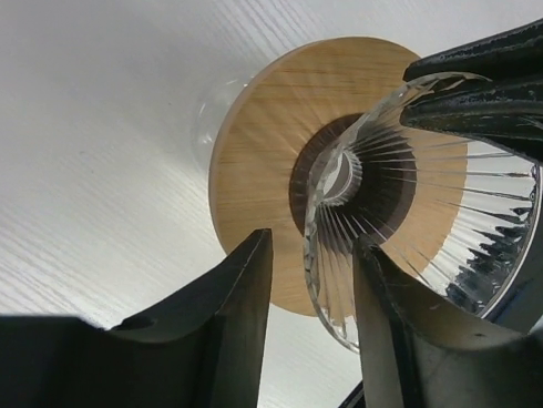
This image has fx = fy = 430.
I need to know which is nearer the camera, the spot at pixel (337,292) or the spot at pixel (85,283). -> spot at pixel (337,292)
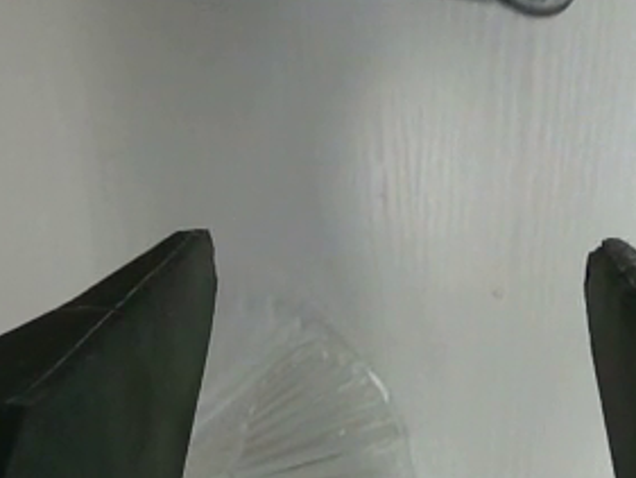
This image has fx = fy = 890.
I need to know which is nearer the camera, the spot at pixel (96,318) or the spot at pixel (236,182). -> spot at pixel (96,318)
